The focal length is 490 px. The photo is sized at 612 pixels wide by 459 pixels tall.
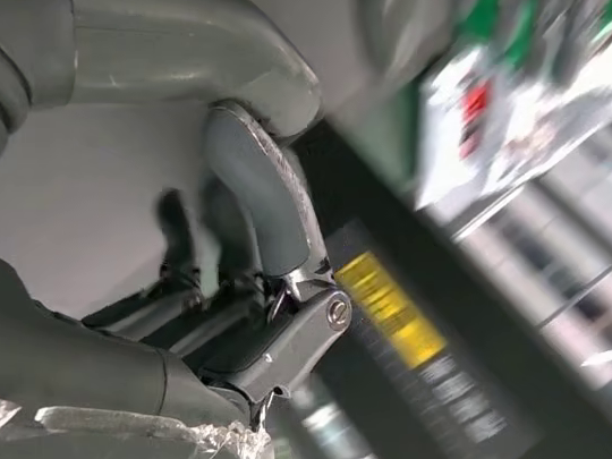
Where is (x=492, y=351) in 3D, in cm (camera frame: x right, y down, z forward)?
(13.5, 8.8, 34.5)

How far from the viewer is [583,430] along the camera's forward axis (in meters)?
0.314

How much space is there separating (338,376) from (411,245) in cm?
11.8

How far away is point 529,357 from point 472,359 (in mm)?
40

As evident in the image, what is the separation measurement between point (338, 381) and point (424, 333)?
0.074m

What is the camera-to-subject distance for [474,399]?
13.24 inches

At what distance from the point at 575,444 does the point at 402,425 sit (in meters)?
0.113

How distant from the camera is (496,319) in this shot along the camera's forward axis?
1.157 feet

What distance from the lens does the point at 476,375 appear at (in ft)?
1.120

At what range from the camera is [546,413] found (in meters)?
0.323

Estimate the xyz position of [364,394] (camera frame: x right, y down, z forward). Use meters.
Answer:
(0.043, 0.122, 0.354)

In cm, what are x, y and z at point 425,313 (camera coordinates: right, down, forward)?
(9.1, 6.4, 36.7)

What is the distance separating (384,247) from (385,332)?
6.8 cm

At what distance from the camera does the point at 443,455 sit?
32.7 centimetres

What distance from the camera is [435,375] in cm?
34.8

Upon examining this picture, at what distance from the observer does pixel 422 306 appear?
36.9cm

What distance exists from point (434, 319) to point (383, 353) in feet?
0.151

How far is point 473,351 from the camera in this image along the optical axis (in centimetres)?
34.8
